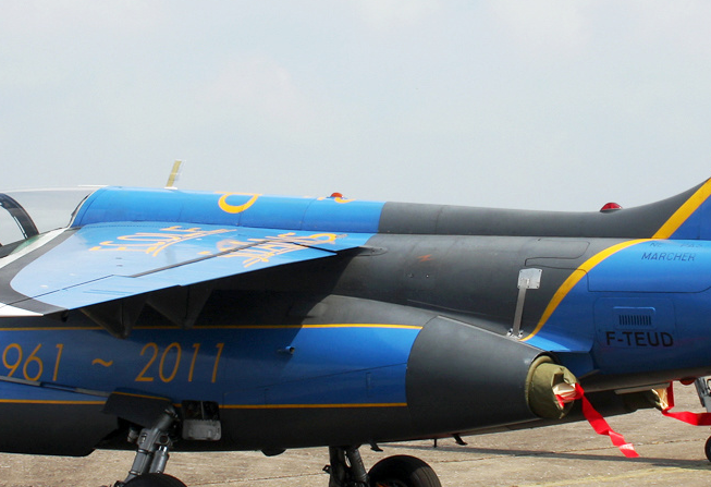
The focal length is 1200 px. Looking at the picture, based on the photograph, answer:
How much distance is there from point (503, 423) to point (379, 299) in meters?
1.47

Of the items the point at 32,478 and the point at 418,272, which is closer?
the point at 418,272

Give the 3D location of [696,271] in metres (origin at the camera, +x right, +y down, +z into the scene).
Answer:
(2.33, 0.19, 8.14)

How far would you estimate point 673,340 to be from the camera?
817cm

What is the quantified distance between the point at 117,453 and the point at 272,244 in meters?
9.09

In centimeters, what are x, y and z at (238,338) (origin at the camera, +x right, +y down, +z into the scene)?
(-89, 73, 933)

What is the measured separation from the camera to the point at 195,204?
10.4 meters

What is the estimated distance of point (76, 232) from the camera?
1005 cm

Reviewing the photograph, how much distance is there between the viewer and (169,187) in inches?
433

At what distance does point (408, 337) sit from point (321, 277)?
41.6 inches

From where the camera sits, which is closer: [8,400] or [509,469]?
[8,400]

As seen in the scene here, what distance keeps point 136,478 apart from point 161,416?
0.50 m

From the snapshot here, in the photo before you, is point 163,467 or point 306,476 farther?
point 306,476

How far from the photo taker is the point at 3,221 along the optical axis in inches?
416

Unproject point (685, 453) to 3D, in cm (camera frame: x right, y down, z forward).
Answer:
(470, 299, 1697)

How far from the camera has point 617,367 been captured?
8.43m

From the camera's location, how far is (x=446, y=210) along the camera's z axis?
9795 millimetres

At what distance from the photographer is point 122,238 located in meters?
9.60

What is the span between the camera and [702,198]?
8688 millimetres

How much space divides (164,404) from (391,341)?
1.93 m

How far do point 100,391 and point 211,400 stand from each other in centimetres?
95
